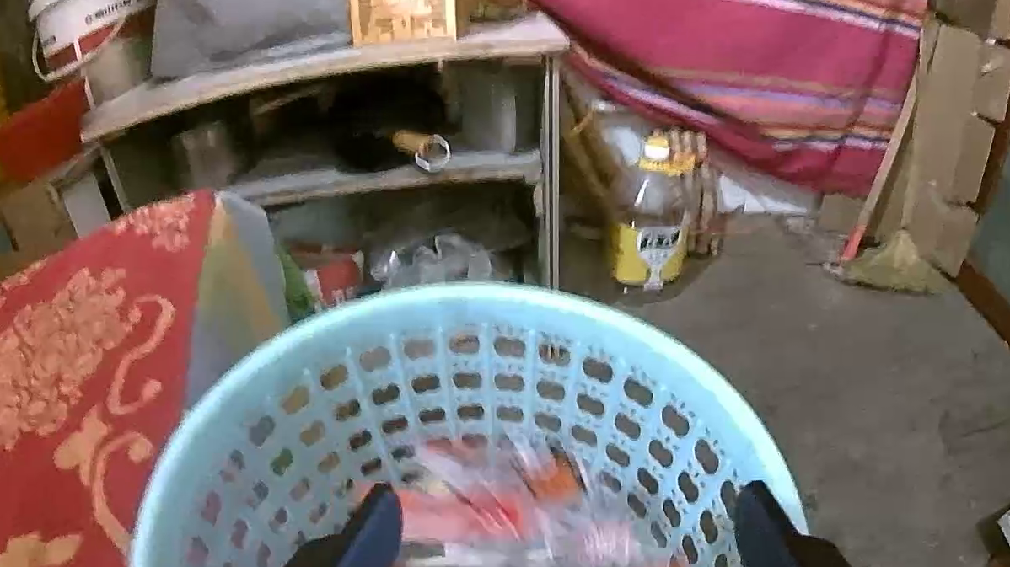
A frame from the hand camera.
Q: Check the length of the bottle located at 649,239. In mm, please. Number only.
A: 318
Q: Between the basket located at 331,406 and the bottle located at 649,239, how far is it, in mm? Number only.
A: 810
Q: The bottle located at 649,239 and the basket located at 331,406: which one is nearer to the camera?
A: basket
